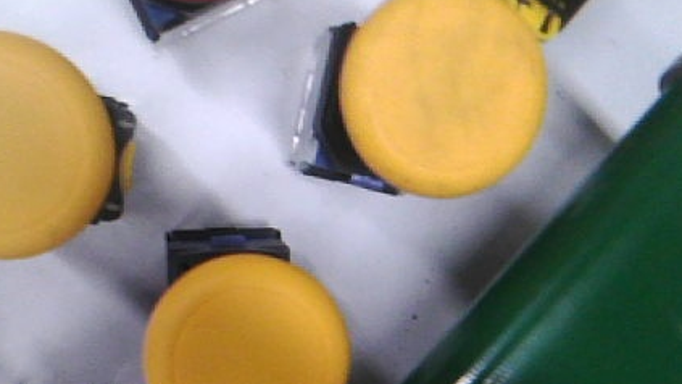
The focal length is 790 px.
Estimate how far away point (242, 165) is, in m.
0.215
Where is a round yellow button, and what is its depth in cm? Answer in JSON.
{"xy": [442, 75], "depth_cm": 14.2}
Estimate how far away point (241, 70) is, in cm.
21.1
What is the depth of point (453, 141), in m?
0.144
